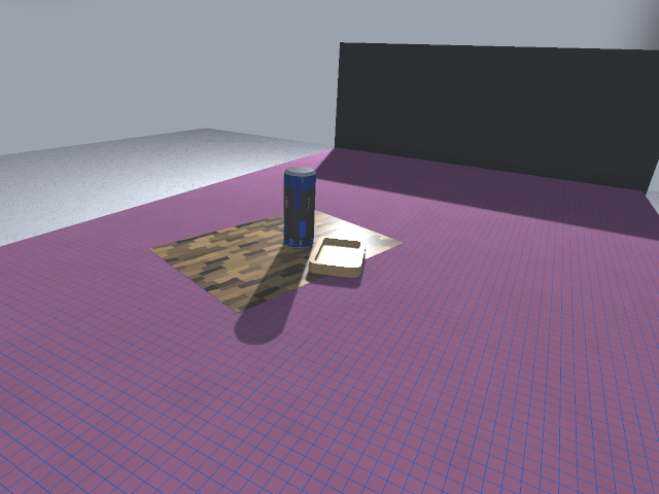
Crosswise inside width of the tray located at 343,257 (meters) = 0.064
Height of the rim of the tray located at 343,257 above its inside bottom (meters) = 0.008
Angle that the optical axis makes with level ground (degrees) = 23
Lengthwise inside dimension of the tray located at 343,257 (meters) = 0.098
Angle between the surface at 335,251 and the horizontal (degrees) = 0
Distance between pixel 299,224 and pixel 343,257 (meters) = 0.094
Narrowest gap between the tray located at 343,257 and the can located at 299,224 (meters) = 0.011
